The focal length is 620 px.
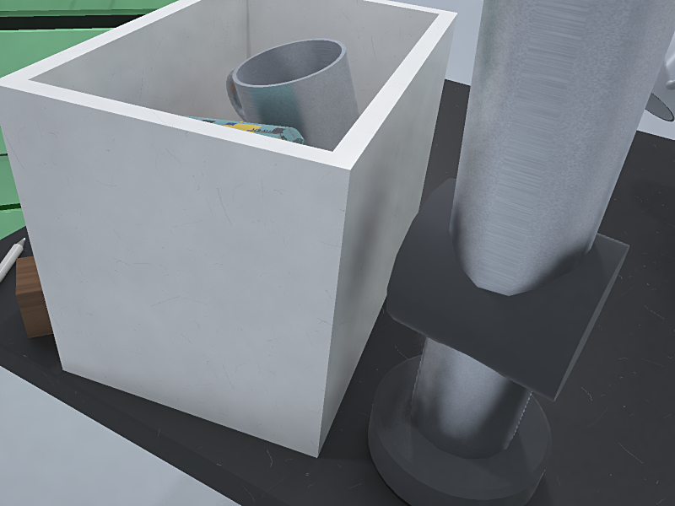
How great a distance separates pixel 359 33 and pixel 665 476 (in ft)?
1.377

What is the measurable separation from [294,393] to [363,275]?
0.284 ft

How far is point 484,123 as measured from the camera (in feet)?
0.824

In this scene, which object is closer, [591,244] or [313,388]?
[591,244]

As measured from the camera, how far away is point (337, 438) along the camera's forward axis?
0.429 meters

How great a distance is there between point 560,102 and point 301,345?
7.91 inches

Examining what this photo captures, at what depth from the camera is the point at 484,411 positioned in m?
0.356

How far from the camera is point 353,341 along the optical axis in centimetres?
43.7

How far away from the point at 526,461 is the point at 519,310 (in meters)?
0.139

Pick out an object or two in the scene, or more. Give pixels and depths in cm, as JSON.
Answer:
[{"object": "mug", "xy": [300, 99], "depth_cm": 41.9}]

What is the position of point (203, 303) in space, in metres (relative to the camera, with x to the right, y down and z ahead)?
(-0.079, 0.030, 0.366)

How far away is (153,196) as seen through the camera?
0.332 metres

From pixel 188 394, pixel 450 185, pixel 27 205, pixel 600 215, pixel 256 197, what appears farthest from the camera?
pixel 188 394

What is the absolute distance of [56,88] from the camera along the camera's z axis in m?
0.326

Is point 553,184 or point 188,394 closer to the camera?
point 553,184

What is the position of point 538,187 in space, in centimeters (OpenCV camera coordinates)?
(8.2, -2.7, 25.1)

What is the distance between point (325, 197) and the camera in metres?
0.297

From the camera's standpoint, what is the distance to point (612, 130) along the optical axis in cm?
23.4
